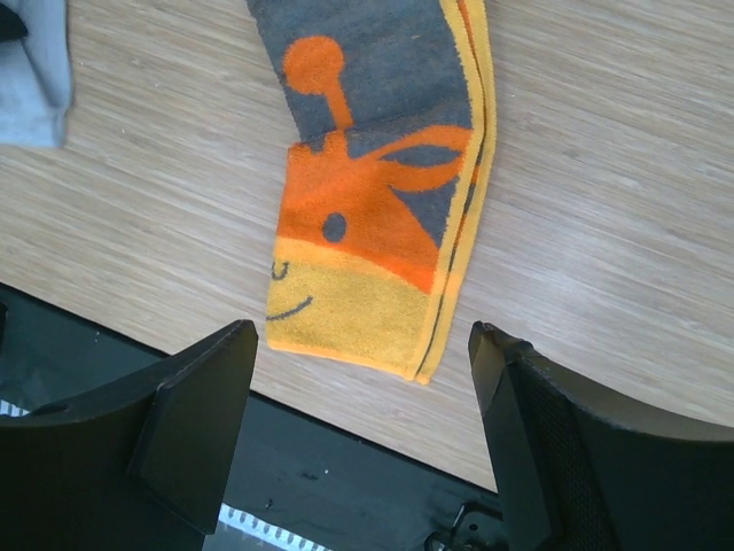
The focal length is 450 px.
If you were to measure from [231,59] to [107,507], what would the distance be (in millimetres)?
298

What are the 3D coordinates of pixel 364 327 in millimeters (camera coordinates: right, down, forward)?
(-3, 38, 321)

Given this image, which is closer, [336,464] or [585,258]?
[585,258]

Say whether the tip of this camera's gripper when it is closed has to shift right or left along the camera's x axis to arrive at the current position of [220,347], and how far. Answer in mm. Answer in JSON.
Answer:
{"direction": "left", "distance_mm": 35}

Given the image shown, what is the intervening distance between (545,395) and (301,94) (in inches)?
10.37

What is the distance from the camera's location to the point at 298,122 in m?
0.300

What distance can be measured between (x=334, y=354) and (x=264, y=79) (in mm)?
196

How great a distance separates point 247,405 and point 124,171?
20.2cm

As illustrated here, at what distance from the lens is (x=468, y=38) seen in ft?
0.860

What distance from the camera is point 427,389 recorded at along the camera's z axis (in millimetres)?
332

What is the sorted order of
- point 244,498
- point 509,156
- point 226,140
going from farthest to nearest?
point 244,498
point 226,140
point 509,156

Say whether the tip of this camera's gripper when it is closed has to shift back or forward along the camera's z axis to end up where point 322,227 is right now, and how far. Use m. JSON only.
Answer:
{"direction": "forward", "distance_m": 0.160}

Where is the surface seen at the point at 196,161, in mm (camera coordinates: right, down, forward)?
(-123, -81, 320)

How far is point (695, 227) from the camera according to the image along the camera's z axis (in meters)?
0.276

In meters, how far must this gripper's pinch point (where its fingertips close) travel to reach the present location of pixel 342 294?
0.172

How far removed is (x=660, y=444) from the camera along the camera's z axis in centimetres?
5.3

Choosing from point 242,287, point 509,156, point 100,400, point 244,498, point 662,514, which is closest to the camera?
point 662,514

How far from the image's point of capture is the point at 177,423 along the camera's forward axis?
8.9 cm

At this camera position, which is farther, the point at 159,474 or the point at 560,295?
the point at 560,295

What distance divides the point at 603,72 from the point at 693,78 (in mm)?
49

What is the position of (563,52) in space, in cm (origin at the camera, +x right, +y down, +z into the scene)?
(11.7, -13.3, 26.6)

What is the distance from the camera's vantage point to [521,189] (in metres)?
0.288

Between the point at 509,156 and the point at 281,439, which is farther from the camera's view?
the point at 281,439

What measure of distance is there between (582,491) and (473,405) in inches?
10.48

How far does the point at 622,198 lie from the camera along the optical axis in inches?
10.98

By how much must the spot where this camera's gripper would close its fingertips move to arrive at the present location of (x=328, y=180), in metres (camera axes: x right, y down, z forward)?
(-0.024, -0.080, 0.147)

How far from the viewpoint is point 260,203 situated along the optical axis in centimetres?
32.0
